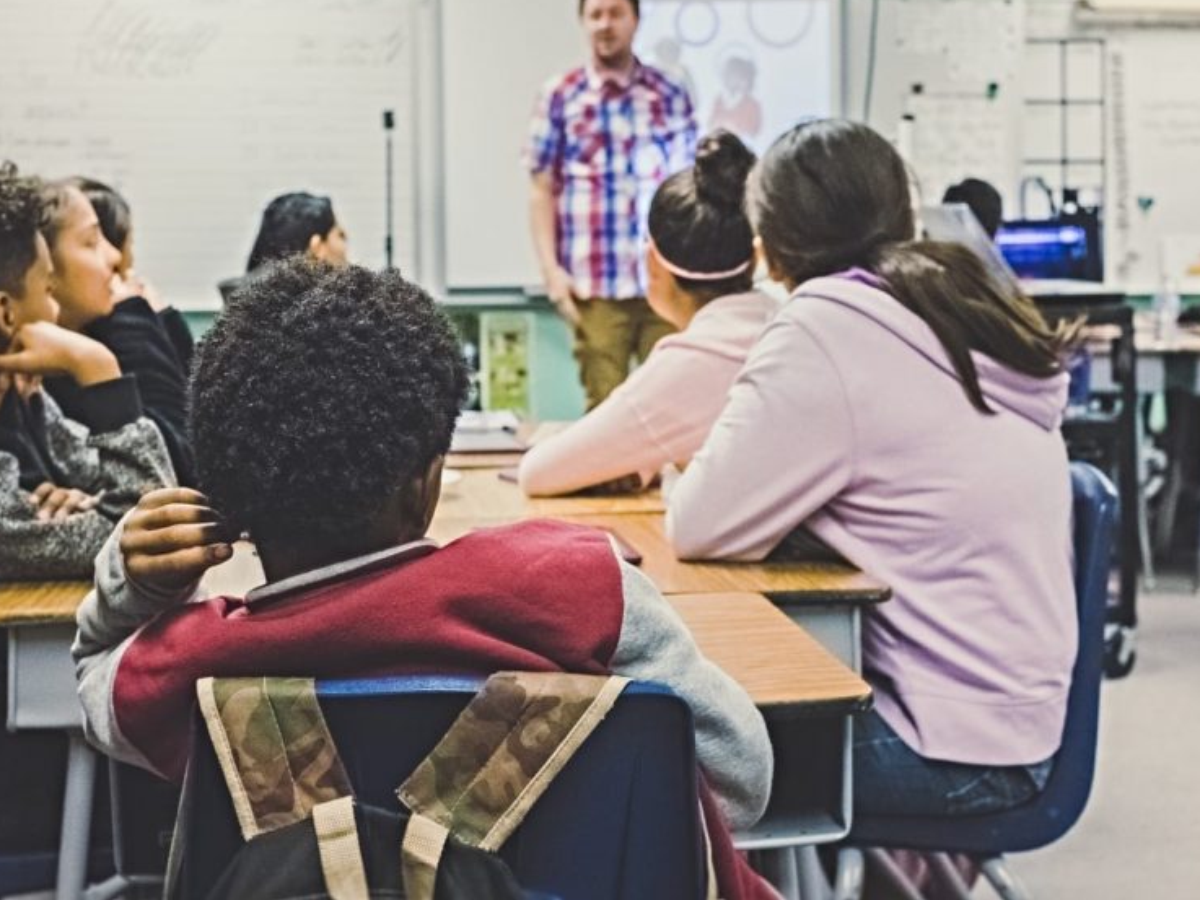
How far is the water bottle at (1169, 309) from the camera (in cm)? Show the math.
Endpoints: (1167, 278), (1167, 339)
Physical size ≈ 22.0 cm
Size in the image = 339 − 278 = 61 px
Focal length ≈ 1740 px
Depth = focal length × physical size / size in the image = 1740 × 22.0 / 61 = 627.5 cm
